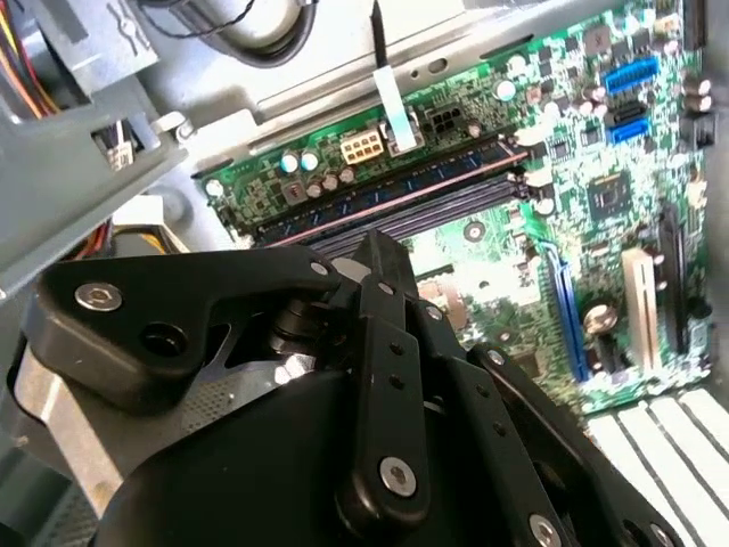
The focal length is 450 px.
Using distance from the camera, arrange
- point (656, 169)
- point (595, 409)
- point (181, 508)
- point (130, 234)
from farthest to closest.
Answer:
point (595, 409) > point (130, 234) > point (656, 169) > point (181, 508)

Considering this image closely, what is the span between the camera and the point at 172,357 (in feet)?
0.221

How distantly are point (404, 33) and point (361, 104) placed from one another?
0.123 ft

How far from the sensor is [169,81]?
0.218 m

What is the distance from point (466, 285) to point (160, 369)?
0.216 metres

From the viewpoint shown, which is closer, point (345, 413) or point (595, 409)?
point (345, 413)

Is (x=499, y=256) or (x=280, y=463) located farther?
(x=499, y=256)

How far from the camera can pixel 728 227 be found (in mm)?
234

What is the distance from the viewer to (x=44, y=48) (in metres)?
0.198

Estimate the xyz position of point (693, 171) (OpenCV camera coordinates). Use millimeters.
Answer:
(170, -52, 230)

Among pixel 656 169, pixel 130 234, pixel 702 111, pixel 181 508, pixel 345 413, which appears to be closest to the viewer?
pixel 181 508

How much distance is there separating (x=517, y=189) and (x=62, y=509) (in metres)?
0.255

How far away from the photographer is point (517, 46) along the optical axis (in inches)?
8.25

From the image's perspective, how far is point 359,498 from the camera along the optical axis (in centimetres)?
5.8

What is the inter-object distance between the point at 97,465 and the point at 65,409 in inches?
0.41

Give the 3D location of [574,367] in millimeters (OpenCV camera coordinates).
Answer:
(133, 60, 282)

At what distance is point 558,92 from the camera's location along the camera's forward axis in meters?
0.211

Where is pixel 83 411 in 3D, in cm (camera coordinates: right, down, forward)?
(-4.0, 2.0, 6.3)

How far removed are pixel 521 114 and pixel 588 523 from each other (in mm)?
185

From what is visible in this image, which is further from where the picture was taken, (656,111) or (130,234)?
(130,234)

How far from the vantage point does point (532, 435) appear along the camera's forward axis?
3.95 inches

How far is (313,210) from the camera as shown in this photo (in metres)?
0.226

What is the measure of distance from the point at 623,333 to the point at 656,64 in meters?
0.157
